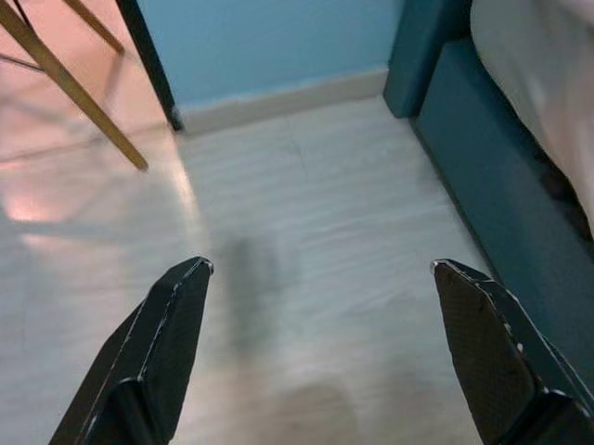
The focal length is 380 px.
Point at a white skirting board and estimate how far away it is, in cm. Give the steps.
Location: (238, 111)
Endpoints: (182, 122), (385, 82)
Apparent size = √((385 - 182)² + (122 - 82)²) = 207 px
Actual size ≈ 42.2 cm
Depth = focal length · actual size / apparent size = 380 · 42.2 / 207 = 77.5 cm
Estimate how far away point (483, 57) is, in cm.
51.1
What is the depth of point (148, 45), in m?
0.602
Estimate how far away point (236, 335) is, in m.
0.590
